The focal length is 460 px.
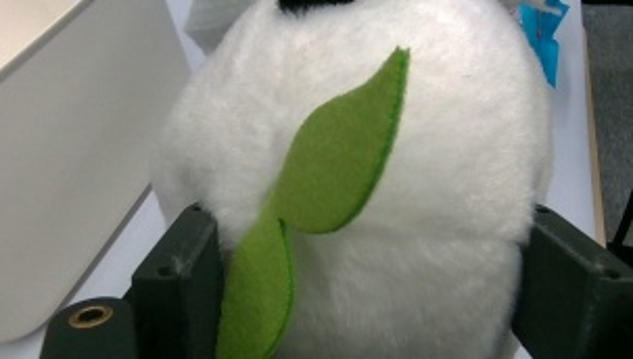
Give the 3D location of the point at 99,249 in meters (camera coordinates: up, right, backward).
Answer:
(-0.049, -0.152, -0.318)

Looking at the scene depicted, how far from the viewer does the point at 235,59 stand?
0.301 ft

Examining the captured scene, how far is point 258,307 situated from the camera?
0.265 feet

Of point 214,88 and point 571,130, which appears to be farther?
point 571,130

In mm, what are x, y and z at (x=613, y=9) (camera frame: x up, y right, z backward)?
(556, 969, -1474)

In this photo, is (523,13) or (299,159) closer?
(299,159)

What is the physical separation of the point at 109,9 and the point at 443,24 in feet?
0.848

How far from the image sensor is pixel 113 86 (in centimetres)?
29.5

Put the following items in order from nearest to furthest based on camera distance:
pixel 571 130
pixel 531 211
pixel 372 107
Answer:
pixel 372 107
pixel 531 211
pixel 571 130

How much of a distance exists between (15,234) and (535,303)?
0.882ft

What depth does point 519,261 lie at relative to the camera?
8.6 cm

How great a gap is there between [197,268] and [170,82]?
30.3cm

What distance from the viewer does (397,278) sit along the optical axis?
82mm

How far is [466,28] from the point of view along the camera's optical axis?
8.0 cm

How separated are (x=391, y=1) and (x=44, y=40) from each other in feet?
0.705

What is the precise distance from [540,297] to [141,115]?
0.302m

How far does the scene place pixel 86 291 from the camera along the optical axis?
308mm

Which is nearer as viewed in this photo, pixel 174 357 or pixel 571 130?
pixel 174 357

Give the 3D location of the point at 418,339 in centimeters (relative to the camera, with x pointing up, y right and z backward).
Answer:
(-3.0, 1.9, -8.3)

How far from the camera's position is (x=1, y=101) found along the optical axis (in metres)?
0.226

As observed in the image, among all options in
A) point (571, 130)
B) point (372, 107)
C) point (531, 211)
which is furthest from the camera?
point (571, 130)

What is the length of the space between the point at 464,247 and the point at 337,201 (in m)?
0.028

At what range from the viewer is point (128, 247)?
32.7cm
